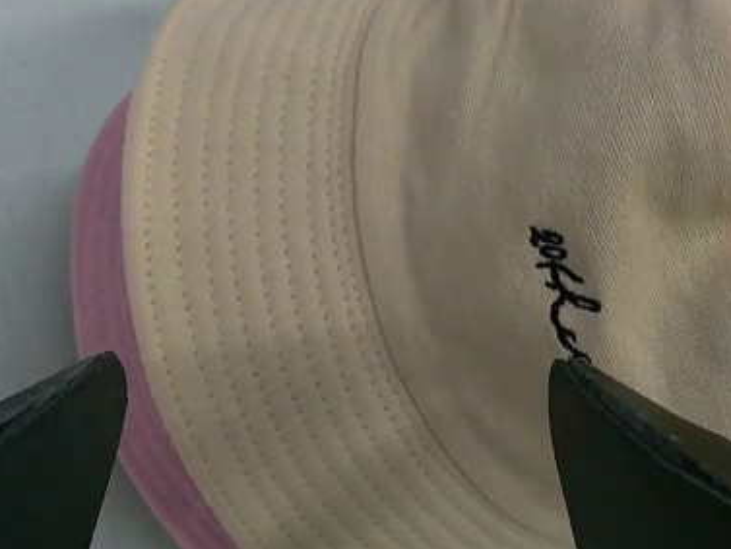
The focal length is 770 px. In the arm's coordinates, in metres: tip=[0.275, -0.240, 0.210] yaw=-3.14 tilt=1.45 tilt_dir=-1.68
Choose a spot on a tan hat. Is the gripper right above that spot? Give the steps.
Tan hat: pixel (714, 97)
Spot straight below the gripper: (196, 430)
Offset right in the image ≈ 0.034 m
Offset up in the image ≈ 0.046 m
Image right, in the arm's axes = (cos(yaw), sin(yaw)) = (cos(-3.14), sin(-3.14)) = (-1.000, -0.002)
Image up, in the arm's axes = (-sin(yaw), cos(yaw)) = (0.002, -1.000)
Move = offset right × image right + offset up × image up = 0.034 × (-1.000, -0.002) + 0.046 × (0.002, -1.000) = (-0.034, -0.046) m
New position = tip + move = (0.275, -0.240) + (-0.034, -0.046) = (0.241, -0.286) m
Length of the move = √((-0.034)² + (-0.046)²) = 0.057 m
Lined up (within 0.02 m)? 0.057 ≥ 0.02, so no
